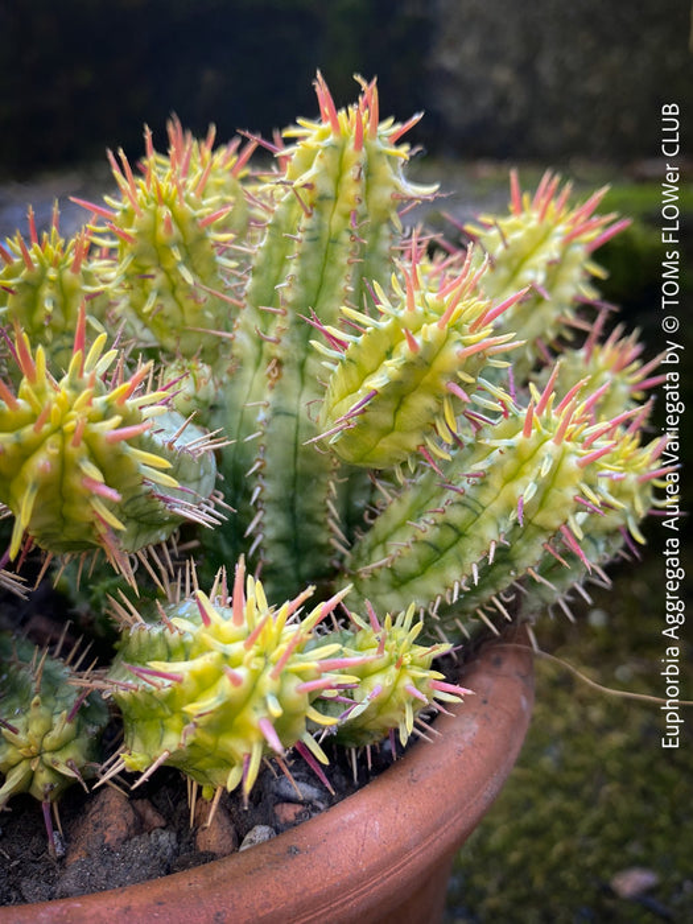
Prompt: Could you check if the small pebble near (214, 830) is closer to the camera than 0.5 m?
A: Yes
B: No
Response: A

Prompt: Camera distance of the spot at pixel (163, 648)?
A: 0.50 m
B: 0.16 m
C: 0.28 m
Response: C

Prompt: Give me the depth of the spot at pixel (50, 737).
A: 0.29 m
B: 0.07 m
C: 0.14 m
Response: A

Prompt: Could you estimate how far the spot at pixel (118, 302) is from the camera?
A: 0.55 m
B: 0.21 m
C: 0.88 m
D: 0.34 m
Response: D

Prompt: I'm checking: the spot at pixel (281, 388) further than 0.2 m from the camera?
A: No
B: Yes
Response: B

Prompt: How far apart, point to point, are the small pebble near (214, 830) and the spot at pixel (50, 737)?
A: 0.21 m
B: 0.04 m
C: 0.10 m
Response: B

